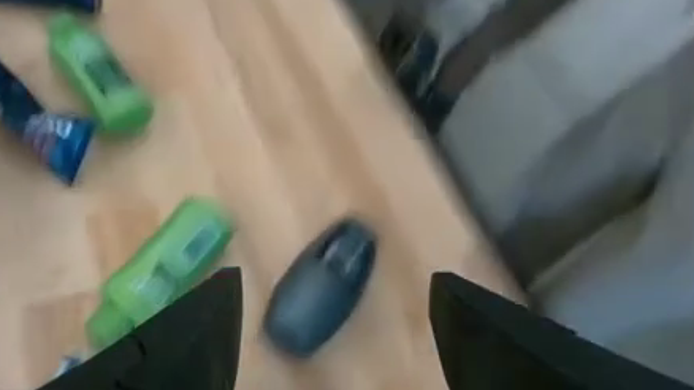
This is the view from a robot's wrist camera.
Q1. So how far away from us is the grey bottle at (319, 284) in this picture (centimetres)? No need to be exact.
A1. About 27 centimetres.

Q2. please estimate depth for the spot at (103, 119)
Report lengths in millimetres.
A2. About 269 millimetres.

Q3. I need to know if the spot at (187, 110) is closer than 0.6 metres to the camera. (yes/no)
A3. Yes.

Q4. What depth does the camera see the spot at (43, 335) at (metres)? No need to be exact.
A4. About 0.22 metres.

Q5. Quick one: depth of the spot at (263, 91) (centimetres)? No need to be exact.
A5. About 34 centimetres.

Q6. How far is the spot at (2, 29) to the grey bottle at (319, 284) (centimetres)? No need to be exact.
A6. About 23 centimetres.

